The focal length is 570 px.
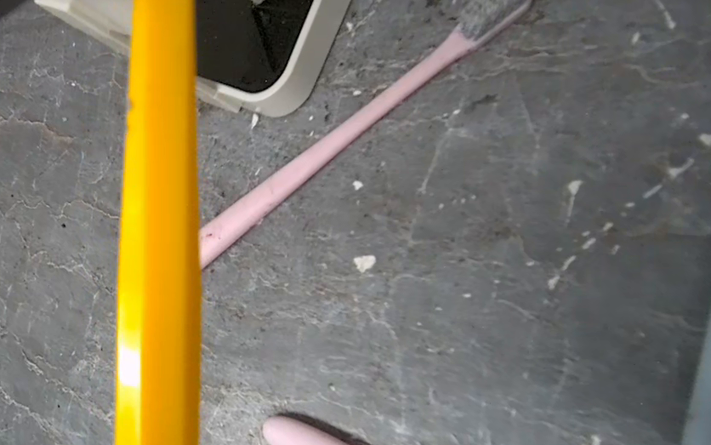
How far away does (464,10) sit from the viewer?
0.694ft

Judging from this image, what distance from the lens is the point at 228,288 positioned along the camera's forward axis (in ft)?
0.798

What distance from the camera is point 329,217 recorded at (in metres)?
0.231

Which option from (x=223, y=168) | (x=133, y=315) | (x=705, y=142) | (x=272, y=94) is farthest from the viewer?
(x=223, y=168)

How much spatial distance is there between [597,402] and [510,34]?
0.362 ft

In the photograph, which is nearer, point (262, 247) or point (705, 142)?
point (705, 142)

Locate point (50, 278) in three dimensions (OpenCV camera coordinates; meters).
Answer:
(-0.168, 0.027, 0.288)

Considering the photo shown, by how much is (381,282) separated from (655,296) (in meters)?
0.075

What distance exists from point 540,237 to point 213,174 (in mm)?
129

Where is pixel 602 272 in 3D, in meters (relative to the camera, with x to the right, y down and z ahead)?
(0.066, 0.015, 0.198)

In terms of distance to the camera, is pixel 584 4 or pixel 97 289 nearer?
pixel 584 4

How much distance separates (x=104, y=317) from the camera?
26.8cm

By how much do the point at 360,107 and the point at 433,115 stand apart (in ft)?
0.090

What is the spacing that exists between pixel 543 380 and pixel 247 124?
0.469 ft

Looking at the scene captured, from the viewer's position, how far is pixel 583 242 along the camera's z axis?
0.201 metres

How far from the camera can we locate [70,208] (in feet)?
0.949

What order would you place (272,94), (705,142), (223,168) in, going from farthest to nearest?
(223,168)
(272,94)
(705,142)

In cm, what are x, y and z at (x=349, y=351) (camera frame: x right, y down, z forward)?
(-0.3, 4.5, 22.0)

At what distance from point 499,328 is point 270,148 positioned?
108 millimetres

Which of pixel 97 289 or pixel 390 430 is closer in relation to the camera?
pixel 390 430

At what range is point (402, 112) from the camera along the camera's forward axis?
0.228 m

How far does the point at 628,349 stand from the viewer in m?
0.193

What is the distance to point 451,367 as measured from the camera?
20.7 centimetres
